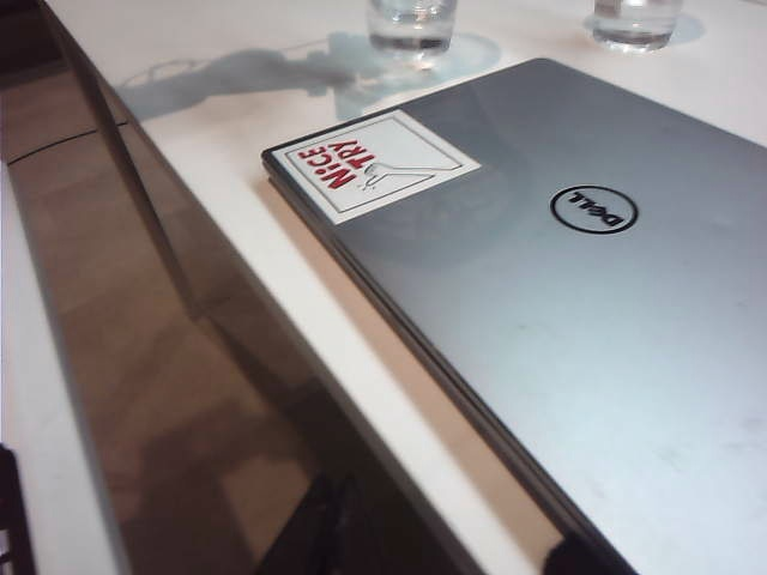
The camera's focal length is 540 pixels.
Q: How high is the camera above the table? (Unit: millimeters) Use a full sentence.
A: The camera is 180 mm above the table.
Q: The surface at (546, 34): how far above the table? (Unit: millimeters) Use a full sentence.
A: Measured up from the table, the surface at (546, 34) is at 0 mm.
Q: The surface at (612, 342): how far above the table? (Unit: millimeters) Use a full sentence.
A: The surface at (612, 342) is 21 mm above the table.
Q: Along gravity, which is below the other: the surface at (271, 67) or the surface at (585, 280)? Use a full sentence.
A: Of the surface at (271, 67) and the surface at (585, 280), the surface at (271, 67) is lower.
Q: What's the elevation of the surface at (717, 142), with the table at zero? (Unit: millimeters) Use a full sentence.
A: Measured up from the table, the surface at (717, 142) is at 22 mm.
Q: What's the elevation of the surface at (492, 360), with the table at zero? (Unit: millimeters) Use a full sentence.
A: The surface at (492, 360) is 20 mm above the table.
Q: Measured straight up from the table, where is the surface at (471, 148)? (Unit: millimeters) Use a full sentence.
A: The surface at (471, 148) is 20 mm above the table.
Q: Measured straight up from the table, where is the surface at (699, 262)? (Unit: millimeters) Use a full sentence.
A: The surface at (699, 262) is 22 mm above the table.
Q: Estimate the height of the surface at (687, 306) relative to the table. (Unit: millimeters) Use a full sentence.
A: Relative to the table, the height of the surface at (687, 306) is 22 mm.
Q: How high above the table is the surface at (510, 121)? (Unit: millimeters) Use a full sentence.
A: The surface at (510, 121) is 21 mm above the table.
